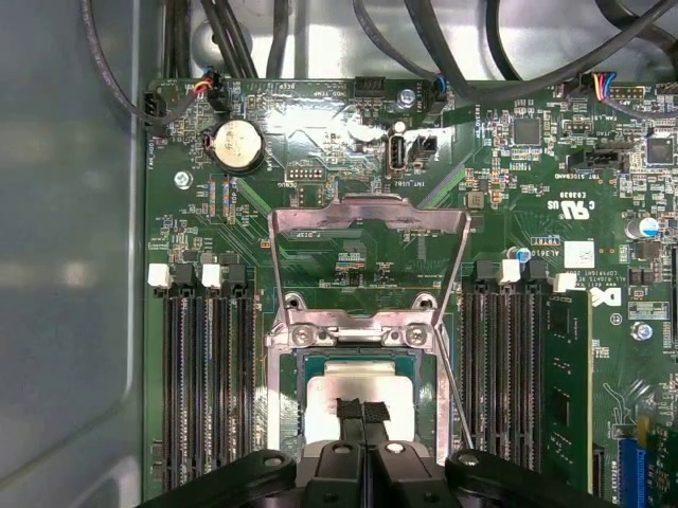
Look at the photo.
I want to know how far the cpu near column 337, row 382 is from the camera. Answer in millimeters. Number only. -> 166
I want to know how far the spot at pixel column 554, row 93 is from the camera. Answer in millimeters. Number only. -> 181
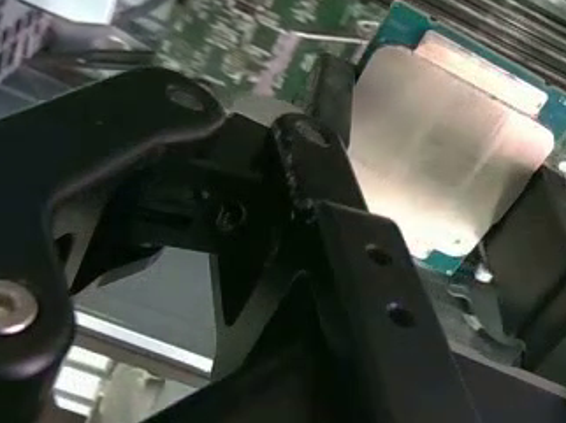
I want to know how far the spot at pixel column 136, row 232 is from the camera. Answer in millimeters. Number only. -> 105
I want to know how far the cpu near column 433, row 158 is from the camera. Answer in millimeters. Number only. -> 141
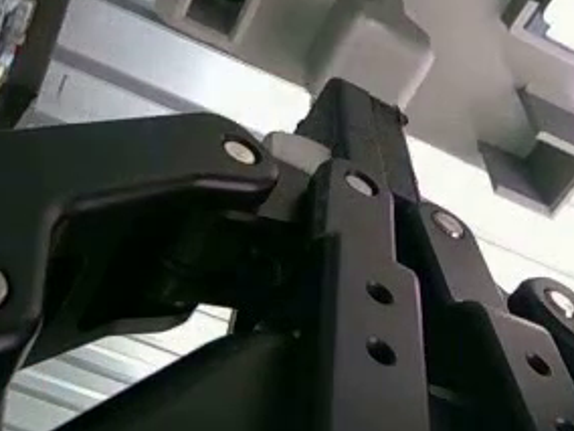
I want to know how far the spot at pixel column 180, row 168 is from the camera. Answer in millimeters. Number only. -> 101
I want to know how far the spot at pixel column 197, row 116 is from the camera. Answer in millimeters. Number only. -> 114
